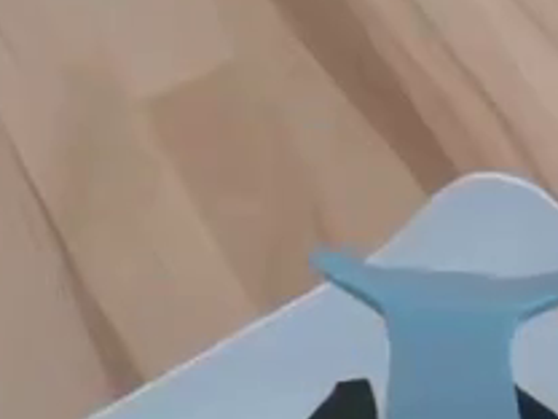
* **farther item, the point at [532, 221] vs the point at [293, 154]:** point at [293, 154]
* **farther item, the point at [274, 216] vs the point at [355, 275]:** point at [274, 216]
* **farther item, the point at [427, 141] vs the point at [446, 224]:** point at [427, 141]
